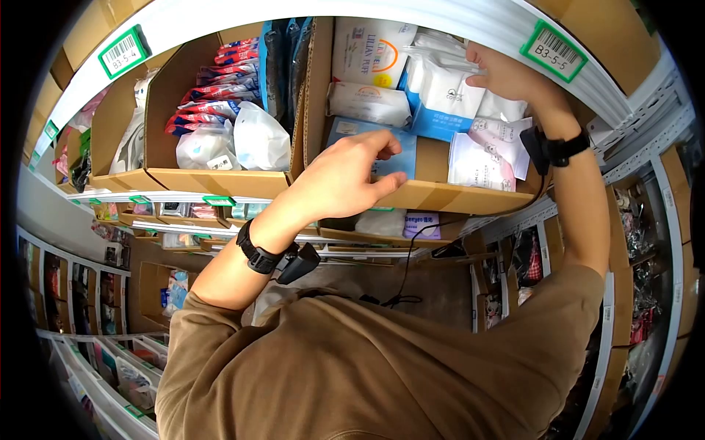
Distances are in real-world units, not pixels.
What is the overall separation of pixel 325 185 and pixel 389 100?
0.272 meters

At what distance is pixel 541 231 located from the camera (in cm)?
91.3

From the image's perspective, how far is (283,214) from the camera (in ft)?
0.740

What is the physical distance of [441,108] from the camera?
14.11 inches

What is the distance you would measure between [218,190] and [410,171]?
35.1cm

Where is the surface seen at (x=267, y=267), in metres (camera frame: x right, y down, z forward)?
(-0.118, 0.061, 0.254)

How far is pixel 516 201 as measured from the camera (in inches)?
13.28

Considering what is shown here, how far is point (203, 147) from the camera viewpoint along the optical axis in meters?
0.300

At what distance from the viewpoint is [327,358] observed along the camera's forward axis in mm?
215

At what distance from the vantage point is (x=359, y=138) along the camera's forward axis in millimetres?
242

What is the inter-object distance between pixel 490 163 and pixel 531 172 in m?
0.112

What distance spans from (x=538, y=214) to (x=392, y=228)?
2.929 feet

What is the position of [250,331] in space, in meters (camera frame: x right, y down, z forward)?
(-0.153, 0.154, 0.248)

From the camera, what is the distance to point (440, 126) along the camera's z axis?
39.0cm

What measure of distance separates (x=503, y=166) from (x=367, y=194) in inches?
10.80

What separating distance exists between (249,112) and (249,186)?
115 millimetres

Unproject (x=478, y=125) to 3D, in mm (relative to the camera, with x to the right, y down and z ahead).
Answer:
(225, -181, 381)

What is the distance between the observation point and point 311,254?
0.923 feet
